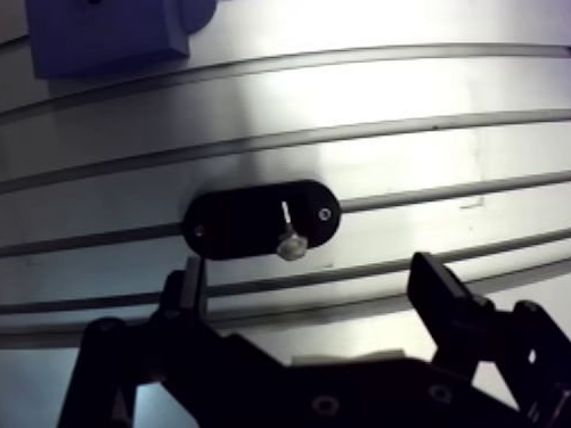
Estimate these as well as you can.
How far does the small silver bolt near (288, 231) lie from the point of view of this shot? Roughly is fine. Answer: The estimated depth of the small silver bolt near (288, 231) from the camera is 25 cm.
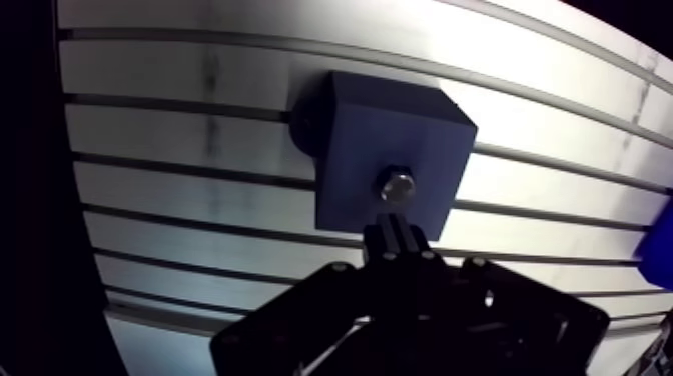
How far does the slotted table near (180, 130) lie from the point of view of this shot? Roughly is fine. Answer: The estimated depth of the slotted table near (180, 130) from the camera is 26 cm.
